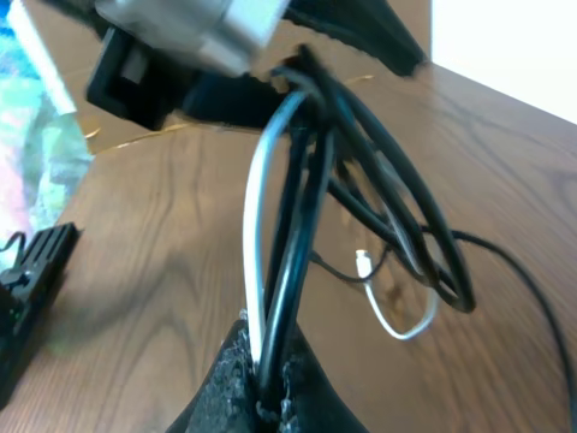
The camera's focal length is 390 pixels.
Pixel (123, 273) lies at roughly 48.3cm from the camera.
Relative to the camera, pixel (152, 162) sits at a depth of 76.0cm.
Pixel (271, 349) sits 7.6cm from the camera.
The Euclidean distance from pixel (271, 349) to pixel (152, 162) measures 74.8cm.
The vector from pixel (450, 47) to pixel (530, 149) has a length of 38.4cm.
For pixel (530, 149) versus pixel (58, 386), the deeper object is pixel (530, 149).
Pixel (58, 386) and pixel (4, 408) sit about 5.3cm from each other.
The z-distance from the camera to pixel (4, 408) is 34.7cm.
